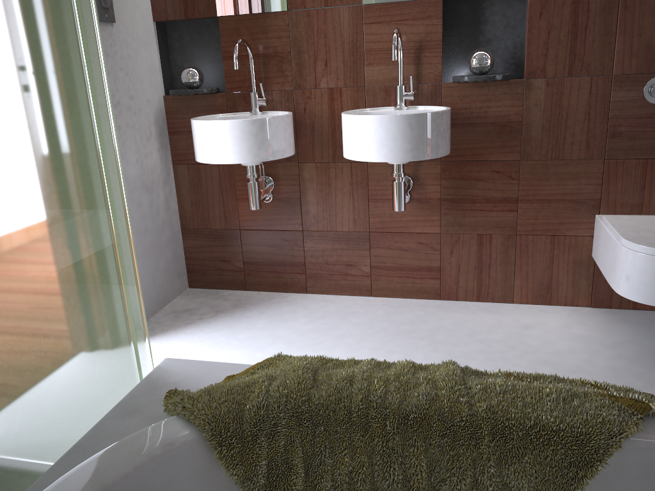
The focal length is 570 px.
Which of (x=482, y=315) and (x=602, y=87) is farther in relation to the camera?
(x=482, y=315)

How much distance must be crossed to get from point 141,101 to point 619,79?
1.93 m

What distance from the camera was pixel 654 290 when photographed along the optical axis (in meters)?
1.83

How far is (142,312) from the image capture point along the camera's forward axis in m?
1.17

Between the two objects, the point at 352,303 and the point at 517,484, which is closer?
the point at 517,484

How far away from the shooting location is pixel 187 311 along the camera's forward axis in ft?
8.56

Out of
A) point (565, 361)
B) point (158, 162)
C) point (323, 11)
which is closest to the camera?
point (565, 361)

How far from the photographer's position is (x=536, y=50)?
2.18 m

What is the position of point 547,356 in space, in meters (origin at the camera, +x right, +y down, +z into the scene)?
(0.79, 0.40, 2.05)

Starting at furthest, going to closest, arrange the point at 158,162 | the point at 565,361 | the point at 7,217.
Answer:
the point at 158,162
the point at 565,361
the point at 7,217

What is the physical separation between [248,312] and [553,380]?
1731 mm

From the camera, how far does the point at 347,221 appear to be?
2.58 metres

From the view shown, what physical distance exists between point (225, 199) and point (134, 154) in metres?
0.47

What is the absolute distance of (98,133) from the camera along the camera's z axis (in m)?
1.02

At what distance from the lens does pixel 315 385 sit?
978 millimetres

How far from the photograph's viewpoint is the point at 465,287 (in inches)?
99.7

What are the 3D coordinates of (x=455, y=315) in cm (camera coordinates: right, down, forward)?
(54, 30, 242)

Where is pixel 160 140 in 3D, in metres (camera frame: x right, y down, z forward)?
(-0.76, -0.48, 2.60)

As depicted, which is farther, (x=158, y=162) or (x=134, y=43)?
(x=158, y=162)

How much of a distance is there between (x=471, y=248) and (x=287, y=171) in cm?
89

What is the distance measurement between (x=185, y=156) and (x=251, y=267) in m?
0.61

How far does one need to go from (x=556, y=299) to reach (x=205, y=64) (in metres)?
1.90

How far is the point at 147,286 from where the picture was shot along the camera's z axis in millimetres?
2526
